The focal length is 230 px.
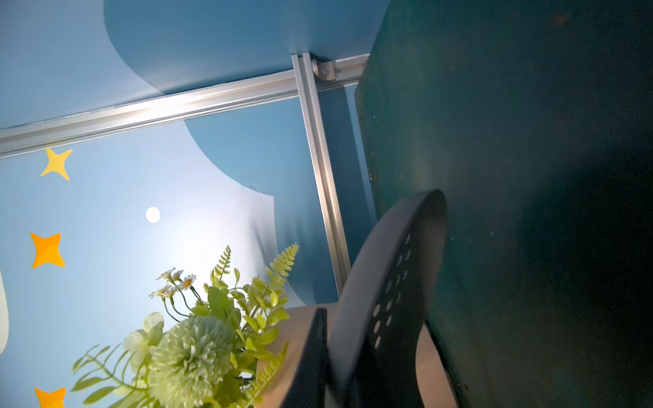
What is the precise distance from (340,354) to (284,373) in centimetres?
19.4

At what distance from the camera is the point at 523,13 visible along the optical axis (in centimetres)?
8.5

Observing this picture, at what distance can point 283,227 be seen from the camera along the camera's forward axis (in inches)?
16.47

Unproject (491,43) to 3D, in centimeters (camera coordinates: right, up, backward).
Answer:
(7.3, 6.1, -10.1)

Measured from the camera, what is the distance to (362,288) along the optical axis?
74mm

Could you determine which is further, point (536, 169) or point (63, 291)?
point (63, 291)

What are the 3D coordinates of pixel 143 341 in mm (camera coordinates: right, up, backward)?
(-196, -150, -244)

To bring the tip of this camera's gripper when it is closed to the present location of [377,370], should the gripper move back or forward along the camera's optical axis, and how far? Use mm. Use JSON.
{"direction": "back", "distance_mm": 31}

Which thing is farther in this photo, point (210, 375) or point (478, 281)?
point (210, 375)

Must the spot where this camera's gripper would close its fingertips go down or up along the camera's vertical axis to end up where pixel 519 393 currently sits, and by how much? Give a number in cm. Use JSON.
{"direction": "down", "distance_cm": 5.5}

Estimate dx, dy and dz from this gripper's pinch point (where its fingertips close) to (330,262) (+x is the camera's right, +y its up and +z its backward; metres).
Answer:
(0.001, -0.071, -0.323)

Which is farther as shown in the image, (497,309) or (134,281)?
(134,281)

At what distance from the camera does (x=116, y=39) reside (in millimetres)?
244

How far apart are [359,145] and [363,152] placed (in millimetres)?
15

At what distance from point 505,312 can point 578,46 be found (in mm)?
121

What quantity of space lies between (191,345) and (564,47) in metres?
0.277

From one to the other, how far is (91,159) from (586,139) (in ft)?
1.948

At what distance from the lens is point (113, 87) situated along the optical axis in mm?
330

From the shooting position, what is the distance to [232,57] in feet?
1.073

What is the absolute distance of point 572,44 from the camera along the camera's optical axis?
72mm

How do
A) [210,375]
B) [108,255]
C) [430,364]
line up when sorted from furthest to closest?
[108,255] > [430,364] > [210,375]

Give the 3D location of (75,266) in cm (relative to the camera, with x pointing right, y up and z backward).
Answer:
(-45.2, -12.8, -41.1)

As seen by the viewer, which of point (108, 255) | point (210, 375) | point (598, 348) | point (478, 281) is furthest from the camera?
point (108, 255)

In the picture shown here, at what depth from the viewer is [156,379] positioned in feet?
0.607

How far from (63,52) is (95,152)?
20.6 centimetres

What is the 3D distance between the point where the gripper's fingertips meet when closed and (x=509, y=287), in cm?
9.5

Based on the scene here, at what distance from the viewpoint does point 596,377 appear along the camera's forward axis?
0.086m
